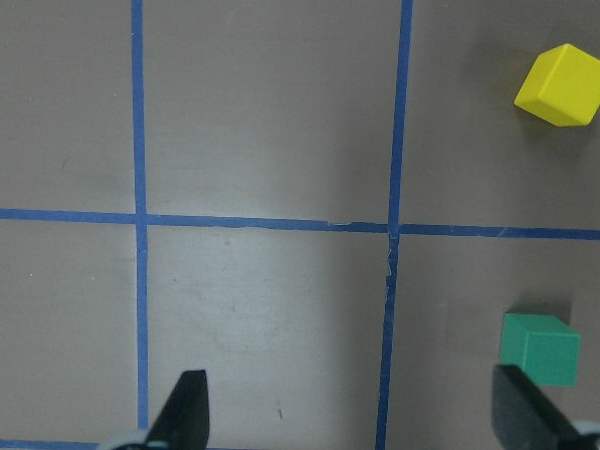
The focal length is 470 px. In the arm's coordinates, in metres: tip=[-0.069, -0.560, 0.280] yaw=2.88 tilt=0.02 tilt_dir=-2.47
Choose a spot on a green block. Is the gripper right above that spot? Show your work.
Green block: at (539, 344)
Going straight down, the gripper lands at: (321, 241)
Error right in the picture ≈ 0.189 m
Error up in the picture ≈ -0.088 m
Picture right, in the arm's axes = (cos(yaw), sin(yaw)) = (cos(2.88), sin(2.88)) = (-0.966, 0.259)
Picture up, in the arm's axes = (-sin(yaw), cos(yaw)) = (-0.259, -0.966)
Move = error right × picture right + error up × picture up = 0.189 × (-0.966, 0.259) + (-0.088) × (-0.259, -0.966) = (-0.160, 0.134) m
Target = tip + move = (-0.069, -0.560) + (-0.160, 0.134) = (-0.229, -0.426) m
Length of the move = √((-0.160)² + 0.134²) = 0.209 m
Lined up (within 0.02 m)? 0.209 ≥ 0.02, so no
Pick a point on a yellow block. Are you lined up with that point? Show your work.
Yellow block: at (567, 82)
Going straight down, the gripper lands at: (321, 241)
Error right in the picture ≈ 0.201 m
Error up in the picture ≈ 0.137 m
Picture right, in the arm's axes = (cos(yaw), sin(yaw)) = (cos(2.88), sin(2.88)) = (-0.966, 0.259)
Picture up, in the arm's axes = (-sin(yaw), cos(yaw)) = (-0.259, -0.966)
Move = error right × picture right + error up × picture up = 0.201 × (-0.966, 0.259) + 0.137 × (-0.259, -0.966) = (-0.230, -0.080) m
Target = tip + move = (-0.069, -0.560) + (-0.230, -0.080) = (-0.299, -0.640) m
Length of the move = √((-0.230)² + (-0.080)²) = 0.244 m
Lined up (within 0.02 m)? 0.244 ≥ 0.02, so no
